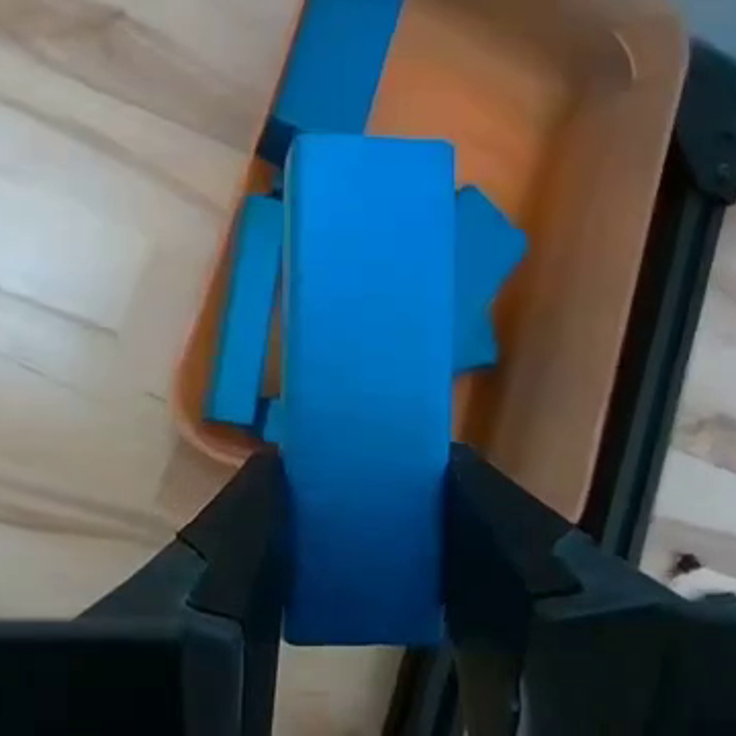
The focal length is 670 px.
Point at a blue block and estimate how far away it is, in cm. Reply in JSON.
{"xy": [371, 185], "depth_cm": 9.3}
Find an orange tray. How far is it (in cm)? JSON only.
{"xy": [538, 80], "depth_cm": 27.6}
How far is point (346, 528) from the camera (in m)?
0.092
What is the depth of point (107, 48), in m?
0.239
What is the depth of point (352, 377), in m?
0.092
